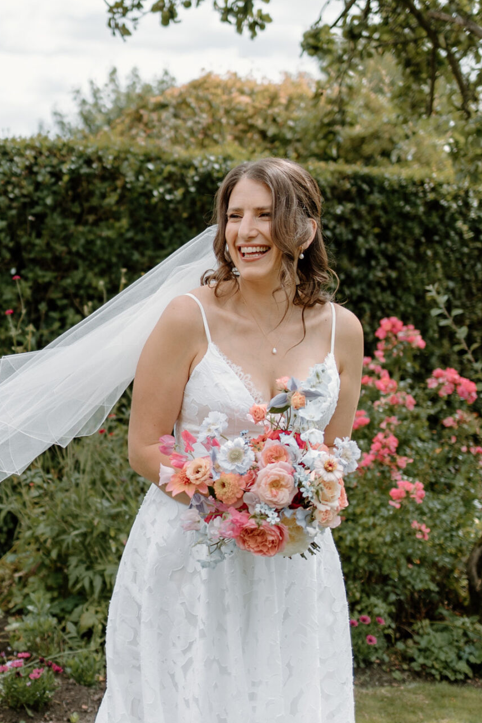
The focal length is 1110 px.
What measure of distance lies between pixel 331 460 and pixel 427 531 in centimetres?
363

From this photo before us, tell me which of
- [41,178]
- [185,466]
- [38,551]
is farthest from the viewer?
[41,178]

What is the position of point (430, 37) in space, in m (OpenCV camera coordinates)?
(1.25, -2.15, 7.54)

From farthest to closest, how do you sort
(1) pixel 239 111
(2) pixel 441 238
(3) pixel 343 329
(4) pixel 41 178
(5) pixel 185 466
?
(1) pixel 239 111, (2) pixel 441 238, (4) pixel 41 178, (3) pixel 343 329, (5) pixel 185 466

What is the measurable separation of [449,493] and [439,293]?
2.74 m

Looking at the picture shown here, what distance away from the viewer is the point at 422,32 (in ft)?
25.7

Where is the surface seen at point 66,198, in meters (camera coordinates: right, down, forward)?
(-1.12, -1.05, 7.15)

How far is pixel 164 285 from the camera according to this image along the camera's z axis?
141 inches

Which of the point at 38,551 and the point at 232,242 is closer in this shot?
the point at 232,242

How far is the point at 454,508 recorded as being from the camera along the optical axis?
638cm

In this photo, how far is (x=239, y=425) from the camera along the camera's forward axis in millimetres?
2944

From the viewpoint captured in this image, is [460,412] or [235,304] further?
[460,412]

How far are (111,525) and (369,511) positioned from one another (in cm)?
141

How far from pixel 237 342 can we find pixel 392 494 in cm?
320

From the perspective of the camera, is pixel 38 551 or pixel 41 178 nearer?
pixel 38 551

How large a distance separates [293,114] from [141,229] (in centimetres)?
979

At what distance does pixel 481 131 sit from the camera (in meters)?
7.51

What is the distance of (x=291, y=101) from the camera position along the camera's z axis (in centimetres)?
1684

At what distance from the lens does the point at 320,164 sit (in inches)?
328

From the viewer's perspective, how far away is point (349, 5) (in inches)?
290

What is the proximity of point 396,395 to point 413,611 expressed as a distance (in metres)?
1.23

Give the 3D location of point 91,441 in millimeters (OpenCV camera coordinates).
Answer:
(-829, 442, 6119)

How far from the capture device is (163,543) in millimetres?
2981
